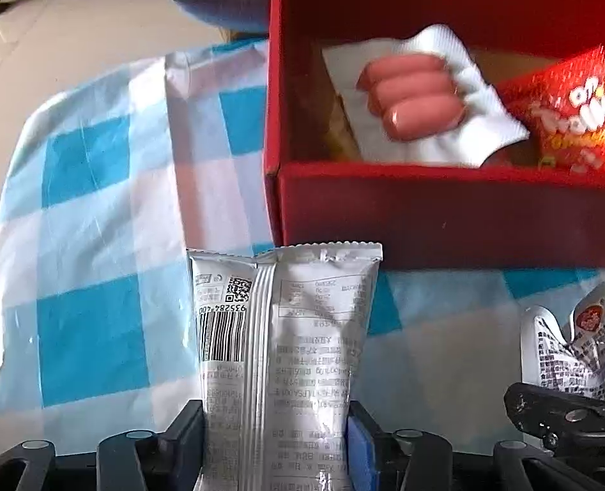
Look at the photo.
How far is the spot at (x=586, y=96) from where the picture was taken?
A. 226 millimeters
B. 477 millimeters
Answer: A
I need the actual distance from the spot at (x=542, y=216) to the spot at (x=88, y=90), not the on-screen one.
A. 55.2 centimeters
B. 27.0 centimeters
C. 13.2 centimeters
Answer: B
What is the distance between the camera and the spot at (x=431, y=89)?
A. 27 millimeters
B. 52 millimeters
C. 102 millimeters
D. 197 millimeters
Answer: D
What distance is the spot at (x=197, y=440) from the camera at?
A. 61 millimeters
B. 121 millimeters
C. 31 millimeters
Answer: B
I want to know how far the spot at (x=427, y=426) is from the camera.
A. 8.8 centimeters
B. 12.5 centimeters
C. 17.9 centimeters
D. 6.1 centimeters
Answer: C
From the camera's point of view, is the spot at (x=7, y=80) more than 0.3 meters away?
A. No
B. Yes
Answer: B
